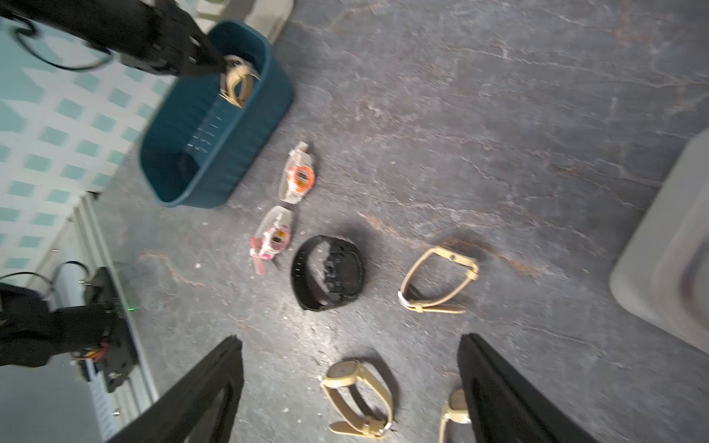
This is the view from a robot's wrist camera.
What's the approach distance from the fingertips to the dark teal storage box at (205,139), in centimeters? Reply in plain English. Ignoring sideways offset, the dark teal storage box at (205,139) is ahead of the fingertips along the gripper's pointing direction by 36.3 cm.
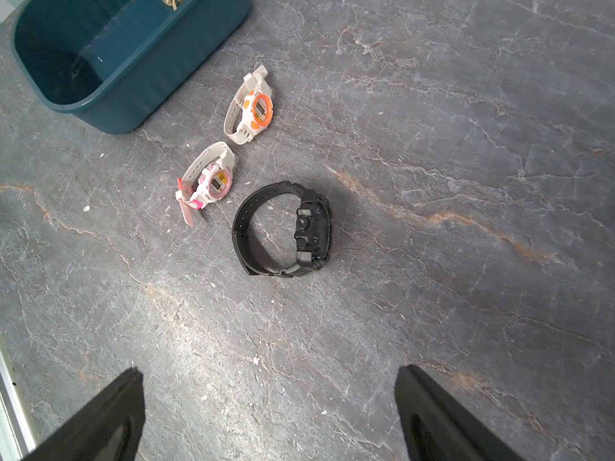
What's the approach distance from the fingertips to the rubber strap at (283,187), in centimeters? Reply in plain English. Ignoring sideways offset, the rubber strap at (283,187) is ahead of the fingertips along the gripper's pointing direction by 15.6 cm.
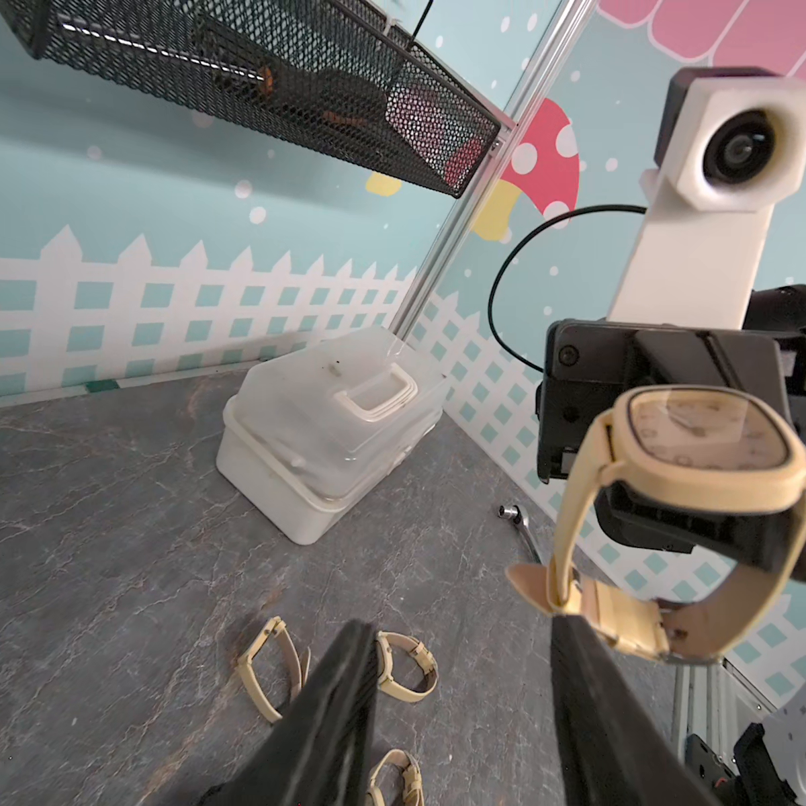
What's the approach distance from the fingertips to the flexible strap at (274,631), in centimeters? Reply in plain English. Ignoring sideways offset, the flexible strap at (274,631) is ahead of the fingertips along the gripper's pointing direction by 19.0 cm.
